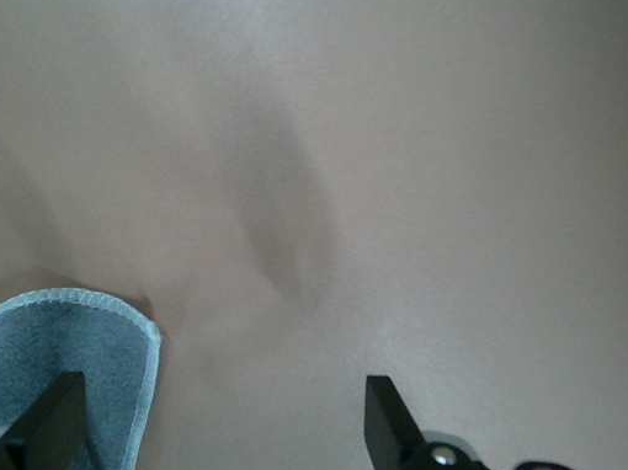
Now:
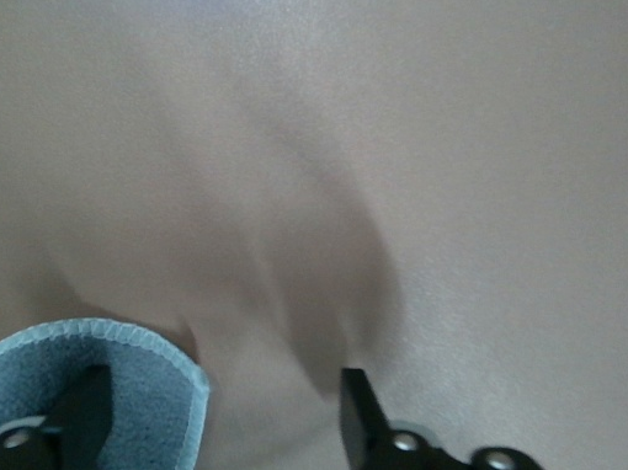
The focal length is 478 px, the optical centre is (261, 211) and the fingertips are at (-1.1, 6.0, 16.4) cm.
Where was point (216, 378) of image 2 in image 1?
[166, 330]
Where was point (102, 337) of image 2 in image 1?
[77, 302]
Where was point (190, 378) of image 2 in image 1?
[146, 331]
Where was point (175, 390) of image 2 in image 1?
[135, 343]
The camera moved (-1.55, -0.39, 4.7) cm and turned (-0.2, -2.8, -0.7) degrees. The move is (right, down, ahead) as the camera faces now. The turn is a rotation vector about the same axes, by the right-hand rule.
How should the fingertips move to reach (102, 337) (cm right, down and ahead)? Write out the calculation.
Same point in image 1: (77, 302)
Lens distortion: small
Corrected for the turn = (77, 302) rotated by (0.2, 2.8, 0.7) degrees = (102, 297)
Shift in y = 297 − 337 = -40 px
Pixels from centre = 297 − 211 = 86 px
Depth = (focal length × move down − pixels from centre × move ahead) / shift = (478 × (-0.39) − 86 × 4.7) / (-40) = (-186.42 − 404.2) / (-40) = -590.62 / (-40) = 14.8 cm
Right of the camera = (x − centre x) × depth / focal length = (102 − 261) × 14.8 / 478 = -4.9 cm
Down from the camera = (y − centre y) × depth / focal length = (337 − 211) × 14.8 / 478 = 3.9 cm
Offset = (right, down, depth) − fingertips = (-4.9, 3.9, 14.8) − (-1.1, 6.0, 16.4) = (-3.8, -2.1, -1.6) cm
Between the fingers? no
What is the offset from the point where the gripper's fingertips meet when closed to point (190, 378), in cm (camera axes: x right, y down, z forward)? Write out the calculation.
Same point in image 1: (146, 331)
Lens distortion: small
Corrected for the turn = (146, 331) rotated by (0.2, 2.8, 0.7) degrees = (169, 327)
Shift in y = 327 − 378 = -51 px
Pixels from centre = 327 − 211 = 116 px
Depth = (focal length × move down − pixels from centre × move ahead) / shift = (478 × (-0.39) − 116 × 4.7) / (-51) = (-186.42 − 545.2) / (-51) = -731.62 / (-51) = 14.3 cm
Right of the camera = (x − centre x) × depth / focal length = (190 − 261) × 14.3 / 478 = -2.1 cm
Down from the camera = (y − centre y) × depth / focal length = (378 − 211) × 14.3 / 478 = 5.0 cm
Offset = (right, down, depth) − fingertips = (-2.1, 5.0, 14.3) − (-1.1, 6.0, 16.4) = (-1.0, -1.0, -2.1) cm
Between the fingers? maybe
